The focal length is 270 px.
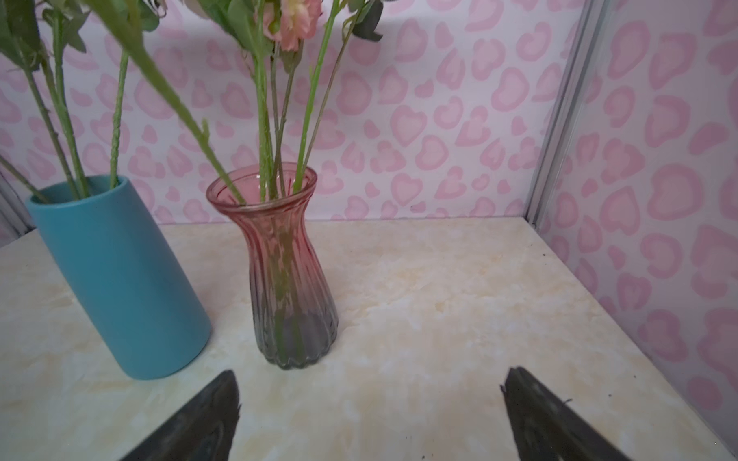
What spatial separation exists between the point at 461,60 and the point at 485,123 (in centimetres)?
12.2

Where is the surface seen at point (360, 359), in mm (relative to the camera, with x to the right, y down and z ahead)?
(-10, 152, 346)

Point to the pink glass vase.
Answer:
(287, 271)

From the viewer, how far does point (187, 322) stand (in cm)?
32.9

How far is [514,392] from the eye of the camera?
0.290 feet

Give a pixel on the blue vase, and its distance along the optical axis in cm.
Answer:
[118,280], 26.3 cm

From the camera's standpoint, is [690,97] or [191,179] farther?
[191,179]

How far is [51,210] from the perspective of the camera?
224 mm

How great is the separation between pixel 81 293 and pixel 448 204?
605 millimetres

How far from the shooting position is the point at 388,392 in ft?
1.02

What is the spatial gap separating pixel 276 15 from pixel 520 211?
61.5 cm

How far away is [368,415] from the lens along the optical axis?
0.964 feet

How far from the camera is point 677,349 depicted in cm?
35.7

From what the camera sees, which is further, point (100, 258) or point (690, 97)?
point (690, 97)

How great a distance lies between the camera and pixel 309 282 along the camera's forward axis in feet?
0.97

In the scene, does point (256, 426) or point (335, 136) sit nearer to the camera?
point (256, 426)

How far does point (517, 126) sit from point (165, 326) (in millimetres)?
656

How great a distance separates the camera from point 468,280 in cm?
45.6

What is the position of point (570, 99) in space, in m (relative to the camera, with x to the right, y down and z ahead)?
(0.373, -0.227, 0.501)
